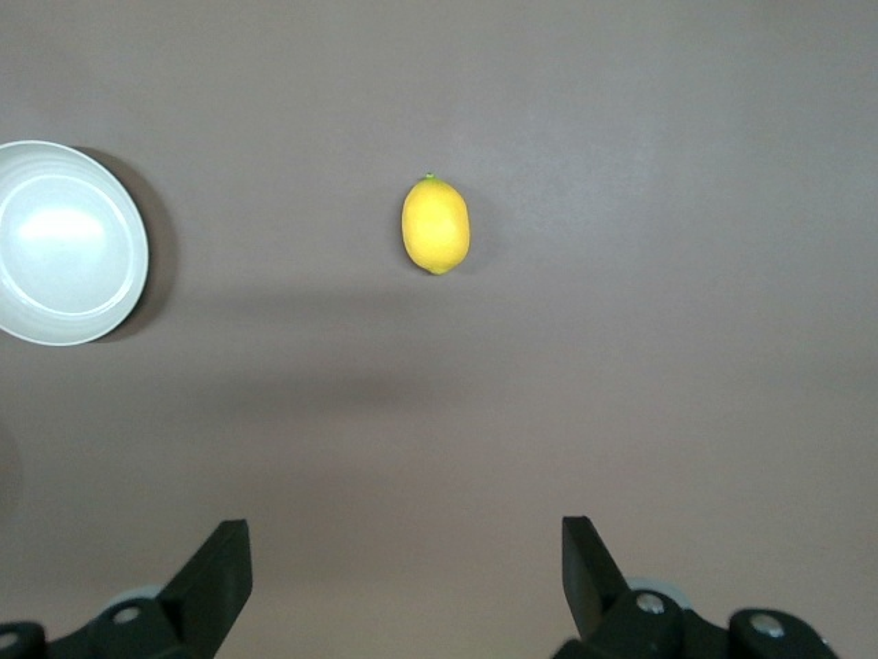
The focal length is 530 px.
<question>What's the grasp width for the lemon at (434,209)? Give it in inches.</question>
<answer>2.4</answer>
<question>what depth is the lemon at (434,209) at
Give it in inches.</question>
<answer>18.8</answer>
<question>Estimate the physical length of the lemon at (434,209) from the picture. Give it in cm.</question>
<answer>8.9</answer>
